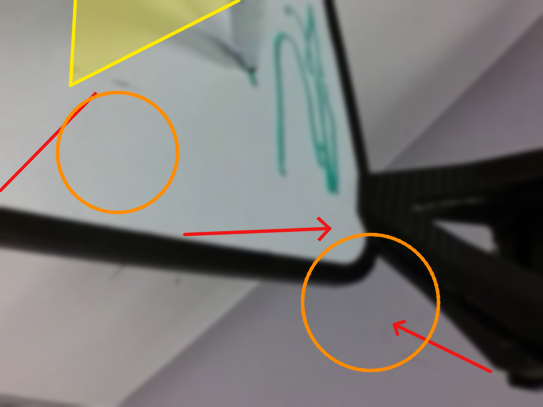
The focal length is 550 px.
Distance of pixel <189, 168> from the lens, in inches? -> 4.5
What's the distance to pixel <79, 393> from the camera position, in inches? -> 20.3
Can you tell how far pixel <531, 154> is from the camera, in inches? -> 6.4
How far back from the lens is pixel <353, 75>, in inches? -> 15.6
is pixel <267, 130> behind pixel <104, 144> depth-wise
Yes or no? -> yes
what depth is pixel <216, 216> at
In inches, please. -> 4.6
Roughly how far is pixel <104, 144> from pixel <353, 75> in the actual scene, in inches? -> 12.7
